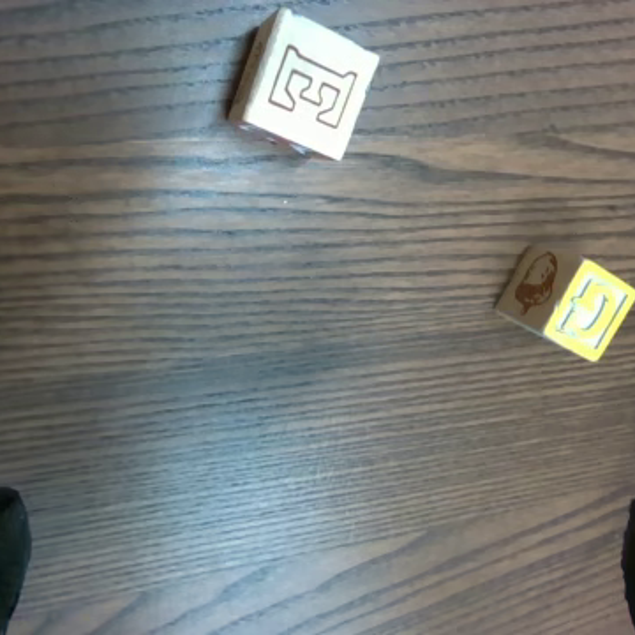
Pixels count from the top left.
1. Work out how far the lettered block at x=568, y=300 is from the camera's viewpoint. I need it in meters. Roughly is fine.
The lettered block at x=568, y=300 sits about 0.20 m away.
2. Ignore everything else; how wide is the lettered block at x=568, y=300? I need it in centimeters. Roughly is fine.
Maybe 4 cm.
